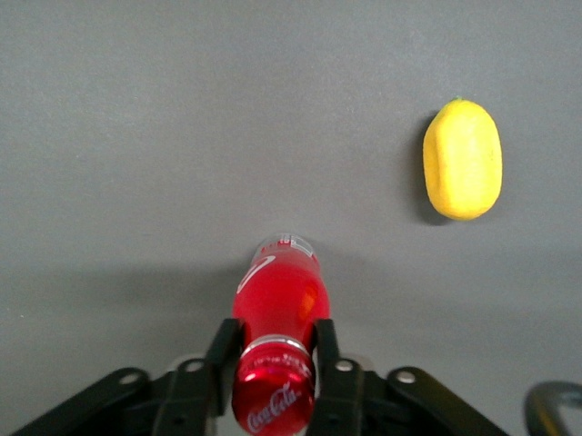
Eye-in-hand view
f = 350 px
depth from camera for the spot at pixel (112, 93)
Use a full sentence.
=> The spot at pixel (112, 93) sits 0.275 meters from the camera.
Estimate the camera's range to the spot at pixel (169, 384). Use a full sentence.
=> The range from the camera to the spot at pixel (169, 384) is 0.100 meters.
How far away from the viewer does the spot at pixel (268, 393) sit? Use a full sentence.
=> The range from the camera to the spot at pixel (268, 393) is 0.111 meters.
The spot at pixel (371, 161) — depth? Use a full sentence.
=> Measured from the camera, the spot at pixel (371, 161) is 0.284 meters away.
Let me know the depth of the spot at pixel (221, 252). Use a full sentence.
=> The distance from the camera to the spot at pixel (221, 252) comes out to 0.290 meters.
What's the depth of the spot at pixel (556, 208) in this frame? Use a full sentence.
=> The spot at pixel (556, 208) is at a depth of 0.291 meters.
Distance, the spot at pixel (268, 393) to the spot at pixel (384, 304)? Use a full sentence.
=> A string stretched from the spot at pixel (268, 393) to the spot at pixel (384, 304) would measure 0.205 meters.
